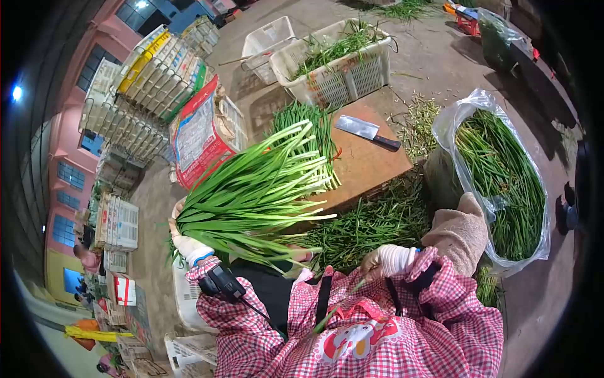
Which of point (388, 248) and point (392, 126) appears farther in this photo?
point (392, 126)

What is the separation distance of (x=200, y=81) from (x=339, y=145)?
55.56 inches

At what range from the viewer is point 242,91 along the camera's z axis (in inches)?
66.02

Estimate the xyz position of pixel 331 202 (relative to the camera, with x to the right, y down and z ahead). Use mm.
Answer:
(118, 58, 633)

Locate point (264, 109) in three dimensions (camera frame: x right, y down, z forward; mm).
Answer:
(-258, -616, 1489)

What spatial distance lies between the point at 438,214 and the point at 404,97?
0.791m

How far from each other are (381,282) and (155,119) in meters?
1.960

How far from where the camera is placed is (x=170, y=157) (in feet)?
3.642

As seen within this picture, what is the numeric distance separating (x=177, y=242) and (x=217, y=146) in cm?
69.6

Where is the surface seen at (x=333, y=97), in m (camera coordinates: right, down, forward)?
(0.215, -0.501, 1.025)

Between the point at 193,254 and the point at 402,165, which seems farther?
the point at 402,165

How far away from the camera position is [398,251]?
13.69 inches

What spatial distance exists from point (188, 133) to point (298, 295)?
1071 millimetres

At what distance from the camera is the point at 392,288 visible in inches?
16.02

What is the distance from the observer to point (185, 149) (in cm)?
101.0

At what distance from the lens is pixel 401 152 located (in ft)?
1.907

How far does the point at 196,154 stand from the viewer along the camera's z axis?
3.122 ft

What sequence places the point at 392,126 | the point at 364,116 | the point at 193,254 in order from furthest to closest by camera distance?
the point at 392,126, the point at 364,116, the point at 193,254

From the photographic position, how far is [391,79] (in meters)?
1.024

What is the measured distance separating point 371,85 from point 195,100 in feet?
4.224

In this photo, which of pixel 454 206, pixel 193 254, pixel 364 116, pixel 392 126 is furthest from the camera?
pixel 392 126

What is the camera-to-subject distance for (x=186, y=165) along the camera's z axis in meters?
0.986

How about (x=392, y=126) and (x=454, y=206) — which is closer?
(x=454, y=206)
